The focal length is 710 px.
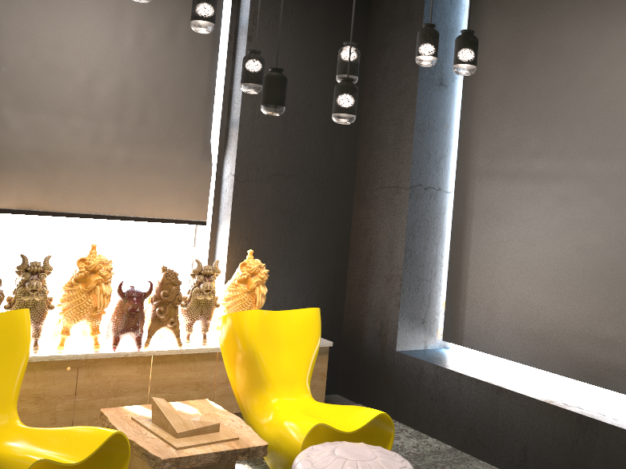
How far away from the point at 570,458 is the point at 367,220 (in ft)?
7.70

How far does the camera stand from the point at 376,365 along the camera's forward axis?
18.0 ft

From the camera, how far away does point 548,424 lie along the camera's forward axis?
4.16 m

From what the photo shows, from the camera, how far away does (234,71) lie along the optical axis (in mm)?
5298

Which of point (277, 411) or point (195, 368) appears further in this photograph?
point (195, 368)

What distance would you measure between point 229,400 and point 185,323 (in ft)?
2.04

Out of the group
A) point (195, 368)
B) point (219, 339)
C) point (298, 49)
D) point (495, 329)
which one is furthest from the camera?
point (298, 49)

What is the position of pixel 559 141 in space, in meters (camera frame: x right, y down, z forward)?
(1.64, -0.62, 4.65)

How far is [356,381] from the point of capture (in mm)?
5679

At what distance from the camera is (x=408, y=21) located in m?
5.34

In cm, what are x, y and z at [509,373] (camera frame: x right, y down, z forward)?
(133, 94, 486)

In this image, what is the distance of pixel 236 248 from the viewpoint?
5266 millimetres

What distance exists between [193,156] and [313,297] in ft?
4.79

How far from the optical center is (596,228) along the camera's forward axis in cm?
441

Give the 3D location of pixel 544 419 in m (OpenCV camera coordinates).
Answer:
(1.35, 1.07, 4.18)

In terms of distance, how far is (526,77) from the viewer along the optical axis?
193 inches

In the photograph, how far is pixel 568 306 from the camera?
456 cm

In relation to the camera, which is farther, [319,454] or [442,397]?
[442,397]

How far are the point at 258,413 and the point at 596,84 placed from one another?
291cm

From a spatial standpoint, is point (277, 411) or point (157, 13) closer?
point (277, 411)

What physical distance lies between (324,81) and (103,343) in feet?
8.44

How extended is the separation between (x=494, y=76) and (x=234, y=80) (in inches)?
76.6

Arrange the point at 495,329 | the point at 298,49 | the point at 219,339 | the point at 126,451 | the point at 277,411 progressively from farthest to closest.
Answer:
the point at 298,49 > the point at 495,329 > the point at 219,339 > the point at 277,411 > the point at 126,451
